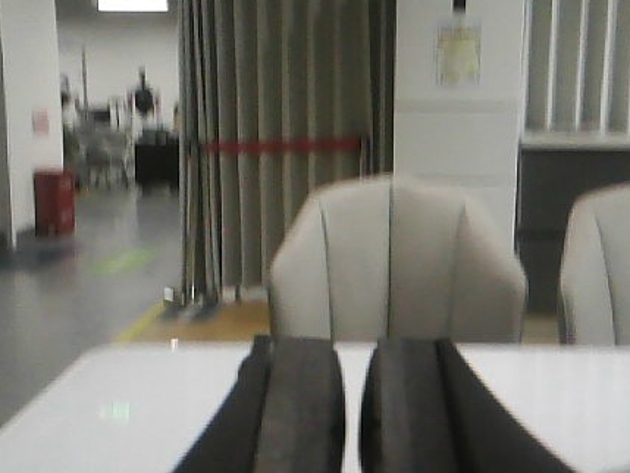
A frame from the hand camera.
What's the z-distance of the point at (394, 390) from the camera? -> The camera is 10.0 centimeters from the point at (394, 390).
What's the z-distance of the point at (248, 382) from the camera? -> The camera is 9.9 centimeters from the point at (248, 382).
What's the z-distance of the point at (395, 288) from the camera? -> The camera is 141.1 centimeters from the point at (395, 288).
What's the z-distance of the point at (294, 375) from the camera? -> The camera is 10.1 centimeters from the point at (294, 375).
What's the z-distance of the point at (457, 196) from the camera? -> The camera is 141.1 centimeters from the point at (457, 196).
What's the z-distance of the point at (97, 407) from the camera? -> The camera is 73.5 centimeters from the point at (97, 407).
